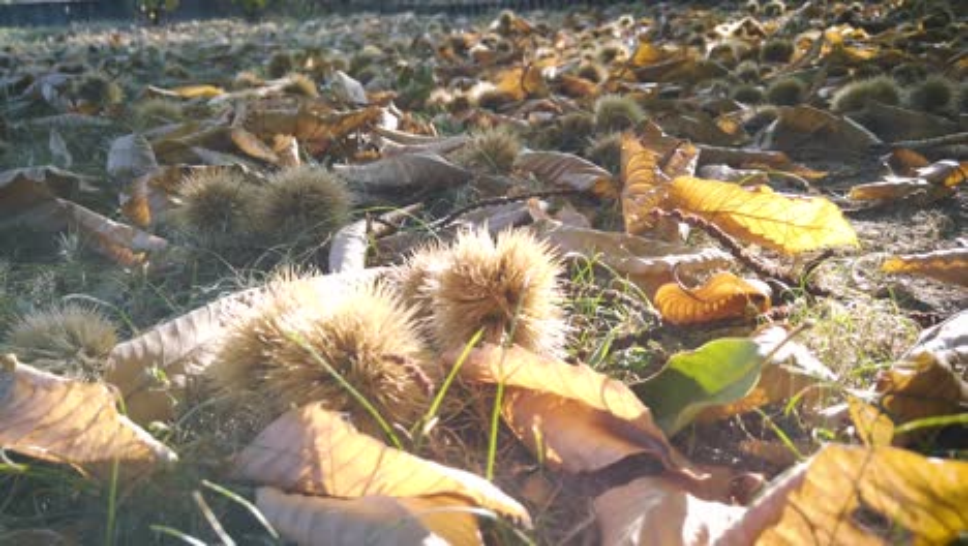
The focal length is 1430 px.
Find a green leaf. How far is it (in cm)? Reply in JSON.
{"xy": [702, 381], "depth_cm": 57.3}
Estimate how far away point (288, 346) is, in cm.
57.3
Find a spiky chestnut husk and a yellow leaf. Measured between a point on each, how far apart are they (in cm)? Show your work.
Spiky chestnut husk: pixel (334, 342), depth ≈ 57.0 cm
Yellow leaf: pixel (354, 464), depth ≈ 53.4 cm
Difference in the image plane ≈ 4.5 cm
Depth difference = 57.0 − 53.4 = 3.6 cm
Distance = √(difference in the image plane² + depth difference²) = √(4.5² + 3.6²) = 5.8 cm
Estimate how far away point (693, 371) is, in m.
0.58
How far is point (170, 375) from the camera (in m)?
0.64
